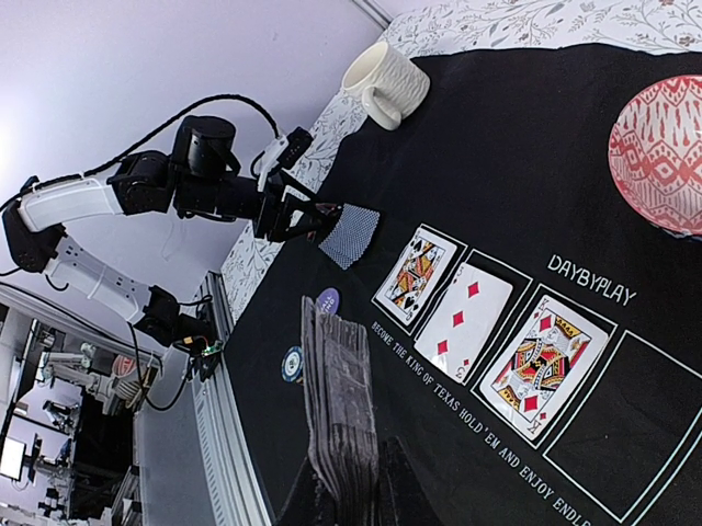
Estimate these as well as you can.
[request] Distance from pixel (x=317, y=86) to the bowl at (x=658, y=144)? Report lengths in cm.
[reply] ~72.2 cm
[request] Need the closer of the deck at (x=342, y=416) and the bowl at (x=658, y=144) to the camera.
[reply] The deck
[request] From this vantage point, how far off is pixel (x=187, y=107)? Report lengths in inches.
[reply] ~25.3 in
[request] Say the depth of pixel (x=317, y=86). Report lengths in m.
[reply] ~0.774 m
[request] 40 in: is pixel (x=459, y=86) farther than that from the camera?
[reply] No
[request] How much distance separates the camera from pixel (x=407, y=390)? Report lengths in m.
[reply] ~0.302 m
